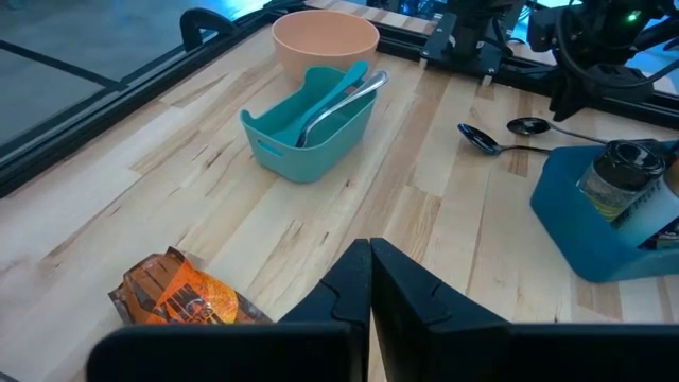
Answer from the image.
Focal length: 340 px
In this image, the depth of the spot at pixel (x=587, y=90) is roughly 14.2in.
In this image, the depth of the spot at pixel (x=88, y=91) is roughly 76.9in.
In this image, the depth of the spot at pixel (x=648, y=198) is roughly 11.1in.
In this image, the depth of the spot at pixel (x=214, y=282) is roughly 11.1in.
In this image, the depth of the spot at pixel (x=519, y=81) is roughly 21.7in.
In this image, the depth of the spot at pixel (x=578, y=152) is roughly 13.7in.
